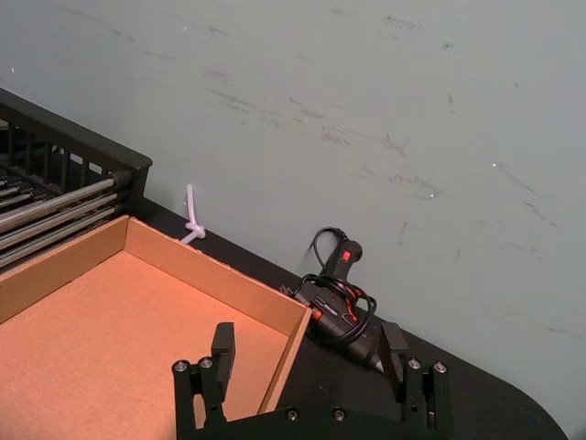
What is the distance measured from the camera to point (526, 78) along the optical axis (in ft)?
1.017

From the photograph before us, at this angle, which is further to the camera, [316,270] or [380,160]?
[316,270]

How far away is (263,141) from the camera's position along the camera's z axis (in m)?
0.401

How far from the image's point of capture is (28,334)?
25.1 cm

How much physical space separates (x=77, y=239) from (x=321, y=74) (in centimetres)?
27.0

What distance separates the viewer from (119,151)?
35.2 centimetres

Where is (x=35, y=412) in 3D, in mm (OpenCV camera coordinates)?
(-154, 111, 212)

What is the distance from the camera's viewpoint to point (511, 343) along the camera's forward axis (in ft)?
1.303

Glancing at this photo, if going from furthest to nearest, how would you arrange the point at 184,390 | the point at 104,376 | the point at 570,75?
the point at 570,75 → the point at 104,376 → the point at 184,390

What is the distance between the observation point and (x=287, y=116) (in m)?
0.384

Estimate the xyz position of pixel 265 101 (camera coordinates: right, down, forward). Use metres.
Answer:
(-0.032, -0.132, 0.385)

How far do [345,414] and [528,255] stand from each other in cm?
32.7

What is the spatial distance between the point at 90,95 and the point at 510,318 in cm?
56.1

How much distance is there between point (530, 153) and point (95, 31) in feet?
1.591

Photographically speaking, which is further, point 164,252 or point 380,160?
point 380,160

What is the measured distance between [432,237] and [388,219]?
0.050 metres

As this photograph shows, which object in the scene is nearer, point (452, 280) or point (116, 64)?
point (452, 280)

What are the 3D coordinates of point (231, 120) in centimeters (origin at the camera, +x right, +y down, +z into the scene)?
(-7.2, -11.7, 40.4)

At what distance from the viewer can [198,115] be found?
414 millimetres

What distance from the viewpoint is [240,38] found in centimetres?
37.0

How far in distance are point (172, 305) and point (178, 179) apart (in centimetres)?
18.7

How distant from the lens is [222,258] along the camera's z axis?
0.410m

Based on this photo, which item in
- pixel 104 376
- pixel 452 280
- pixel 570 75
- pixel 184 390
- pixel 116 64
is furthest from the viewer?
pixel 116 64
